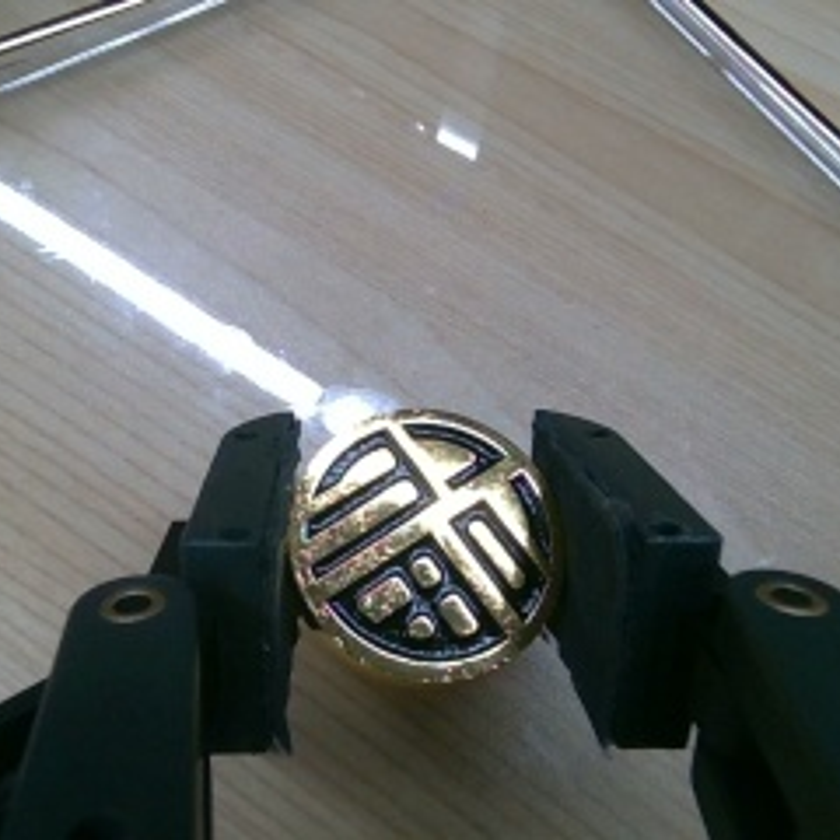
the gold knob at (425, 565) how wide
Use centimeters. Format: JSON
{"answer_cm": 2.7}

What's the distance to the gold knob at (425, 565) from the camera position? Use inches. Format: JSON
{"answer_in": 3.0}

